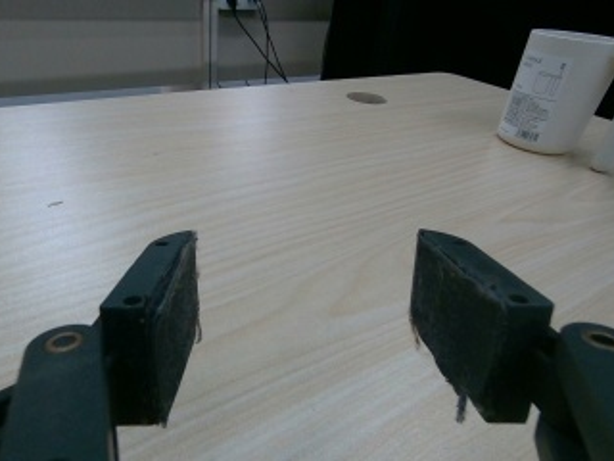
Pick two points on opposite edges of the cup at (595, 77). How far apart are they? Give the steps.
Actual size ≈ 9.9 cm
Endpoints: (571, 150), (609, 38)
Apparent size = √((609 − 571)² + (150 − 38)²) = 118 px
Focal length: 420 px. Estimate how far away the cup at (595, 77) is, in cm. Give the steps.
Distance from the camera = focal length × actual size ÷ apparent size = 420 × 9.9 ÷ 118 = 35.2 cm
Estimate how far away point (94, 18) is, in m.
1.331
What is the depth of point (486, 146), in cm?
39.8
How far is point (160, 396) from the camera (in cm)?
7.2
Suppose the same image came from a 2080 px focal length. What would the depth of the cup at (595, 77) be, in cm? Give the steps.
Distance from the camera = focal length × actual size ÷ apparent size = 2080 × 9.9 ÷ 118 = 174.5 cm
